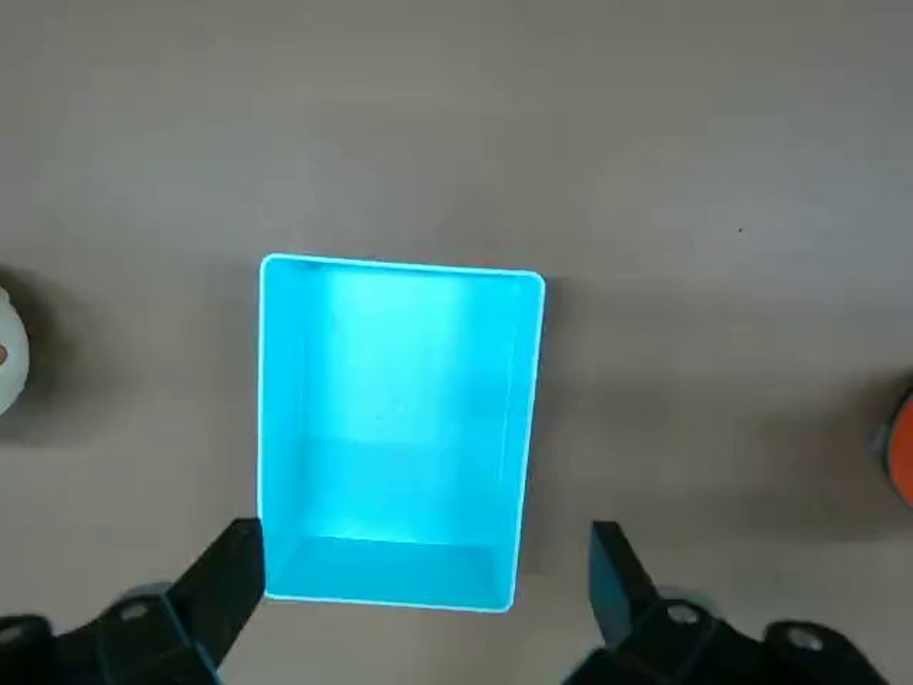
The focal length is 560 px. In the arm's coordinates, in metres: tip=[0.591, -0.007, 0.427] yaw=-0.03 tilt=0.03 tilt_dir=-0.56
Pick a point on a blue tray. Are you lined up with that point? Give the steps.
Blue tray: at (397, 367)
Going straight down, the gripper lands at: (447, 340)
Offset right in the image ≈ -0.053 m
Offset up in the image ≈ -0.028 m
Image right, in the arm's axes = (cos(yaw), sin(yaw)) = (cos(-0.03), sin(-0.03)) = (1.000, -0.030)
Image up, in the arm's axes = (-sin(yaw), cos(yaw)) = (0.030, 1.000)
Move = offset right × image right + offset up × image up = -0.053 × (1.000, -0.030) + (-0.028) × (0.030, 1.000) = (-0.054, -0.026) m
Goal = tip + move = (0.591, -0.007) + (-0.054, -0.026) = (0.537, -0.033) m
Length of the move = √((-0.054)² + (-0.026)²) = 0.060 m
Lined up (within 0.02 m)? 0.060 ≥ 0.02, so no
